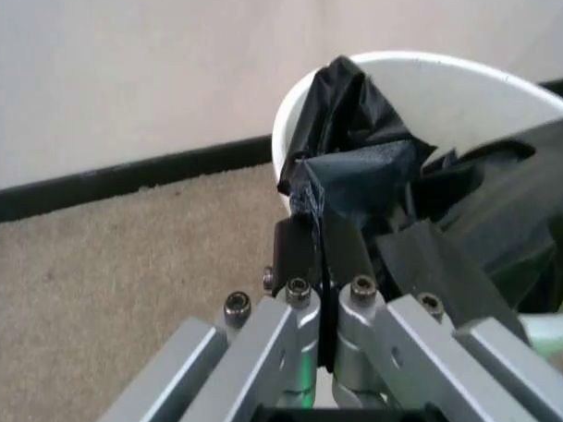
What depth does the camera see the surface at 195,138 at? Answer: Approx. 60.3 centimeters.
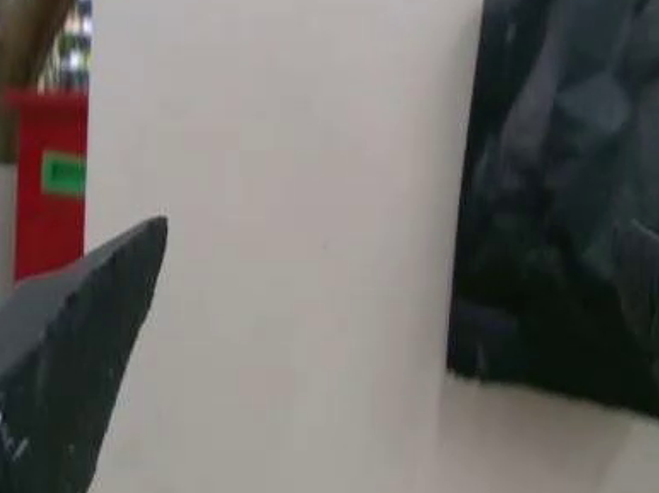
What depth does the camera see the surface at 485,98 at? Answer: Approx. 55.2 centimeters.
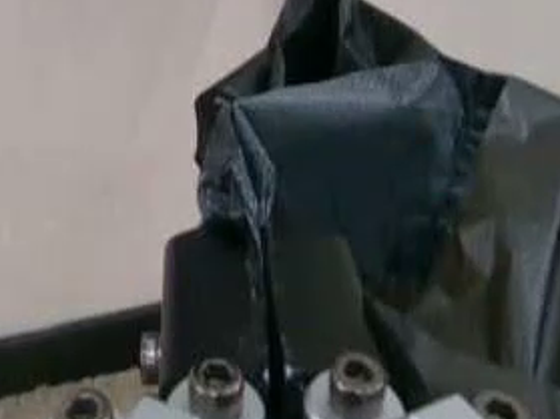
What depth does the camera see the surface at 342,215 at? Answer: Approx. 15.6 centimeters.
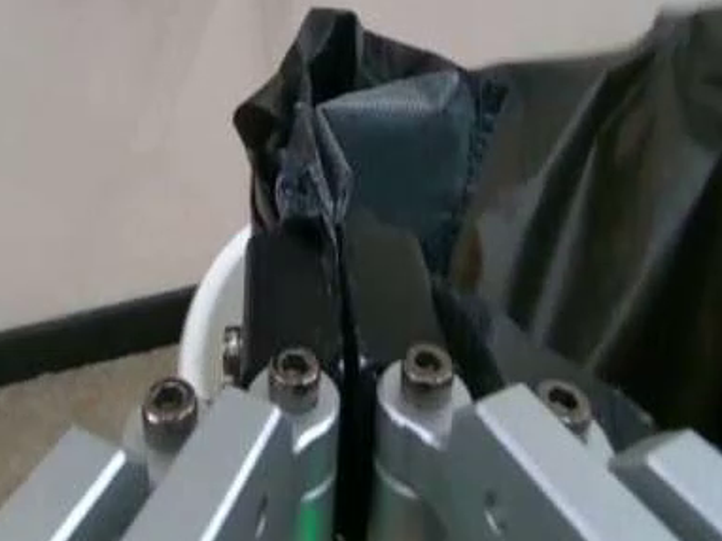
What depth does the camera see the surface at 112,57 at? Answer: Approx. 52.2 centimeters.
